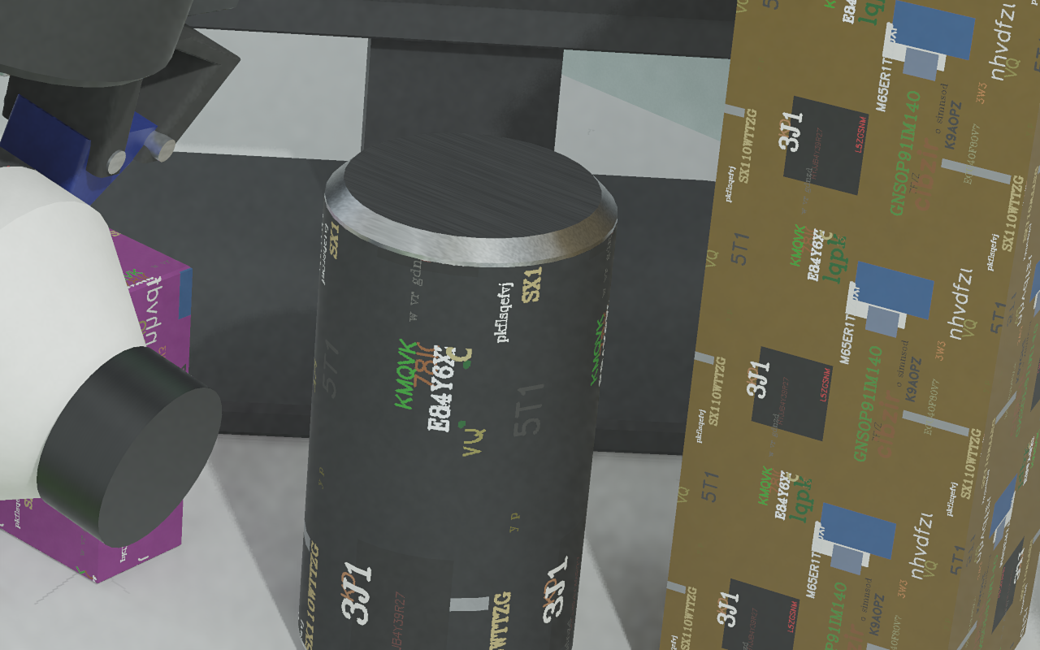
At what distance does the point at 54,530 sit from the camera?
0.772 m

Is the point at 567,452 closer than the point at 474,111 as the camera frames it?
Yes

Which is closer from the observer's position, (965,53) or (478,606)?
(965,53)

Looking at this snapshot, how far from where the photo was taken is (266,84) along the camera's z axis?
1.067 meters

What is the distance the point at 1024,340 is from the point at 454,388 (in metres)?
0.126

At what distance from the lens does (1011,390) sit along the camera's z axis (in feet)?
2.268

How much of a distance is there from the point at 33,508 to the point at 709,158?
0.338m

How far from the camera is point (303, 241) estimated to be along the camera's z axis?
0.932m

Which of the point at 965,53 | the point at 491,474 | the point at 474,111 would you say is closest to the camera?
the point at 965,53

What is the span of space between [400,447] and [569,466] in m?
0.041

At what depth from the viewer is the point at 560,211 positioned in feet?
2.269

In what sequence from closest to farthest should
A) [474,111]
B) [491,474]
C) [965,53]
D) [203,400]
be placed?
[203,400], [965,53], [491,474], [474,111]

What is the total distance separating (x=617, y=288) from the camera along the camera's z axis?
3.020ft

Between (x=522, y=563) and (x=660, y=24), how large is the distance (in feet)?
0.727

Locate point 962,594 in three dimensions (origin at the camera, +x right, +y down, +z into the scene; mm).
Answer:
(99, 60, 699)

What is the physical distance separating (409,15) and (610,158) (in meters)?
0.172

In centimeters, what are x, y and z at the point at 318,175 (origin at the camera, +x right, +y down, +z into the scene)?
(-6.3, -4.7, 97.7)

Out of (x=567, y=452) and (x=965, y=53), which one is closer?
(x=965, y=53)

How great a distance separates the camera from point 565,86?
108.8 centimetres

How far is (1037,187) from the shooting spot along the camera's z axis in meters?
0.662

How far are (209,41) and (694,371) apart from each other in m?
0.190

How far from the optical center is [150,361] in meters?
0.498

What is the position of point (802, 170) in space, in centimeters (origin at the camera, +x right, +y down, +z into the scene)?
(6.1, -3.3, 67.2)
